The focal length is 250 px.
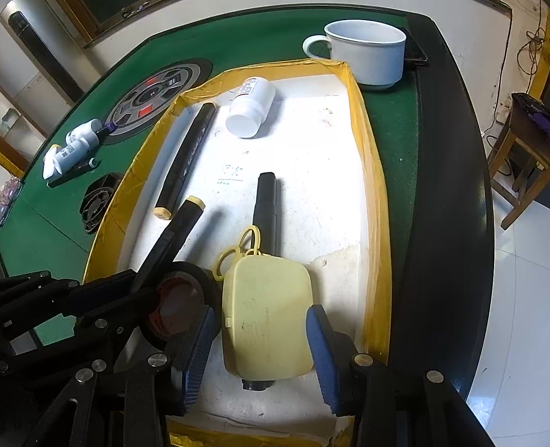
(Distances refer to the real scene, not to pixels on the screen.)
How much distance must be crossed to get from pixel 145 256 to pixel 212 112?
160 mm

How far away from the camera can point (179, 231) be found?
0.15 metres

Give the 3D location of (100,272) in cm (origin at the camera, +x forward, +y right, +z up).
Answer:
(15.3, -12.9, -3.4)

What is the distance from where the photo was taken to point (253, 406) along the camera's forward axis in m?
0.11

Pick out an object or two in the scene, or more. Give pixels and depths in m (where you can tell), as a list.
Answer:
- yellow key clasp [233,254]
- pale yellow case [268,320]: 0.108 m
- black marker [267,205]: 0.165 m
- white mug [369,50]: 0.179 m

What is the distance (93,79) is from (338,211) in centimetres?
217.2

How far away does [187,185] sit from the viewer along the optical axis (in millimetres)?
207

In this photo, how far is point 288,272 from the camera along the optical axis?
128 mm

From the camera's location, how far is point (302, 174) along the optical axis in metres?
0.19

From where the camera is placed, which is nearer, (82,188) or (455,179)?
(455,179)

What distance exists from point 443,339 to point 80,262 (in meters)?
0.32

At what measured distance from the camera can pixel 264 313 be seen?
109 mm

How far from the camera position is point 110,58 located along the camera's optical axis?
4.396 feet

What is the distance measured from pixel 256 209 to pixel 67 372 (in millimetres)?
143

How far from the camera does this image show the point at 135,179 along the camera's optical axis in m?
0.19

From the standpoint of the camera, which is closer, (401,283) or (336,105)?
(401,283)

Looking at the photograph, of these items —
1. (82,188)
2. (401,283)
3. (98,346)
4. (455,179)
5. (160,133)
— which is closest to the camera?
(98,346)

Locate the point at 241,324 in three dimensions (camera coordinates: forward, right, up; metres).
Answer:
(0.104, -0.014, -0.045)
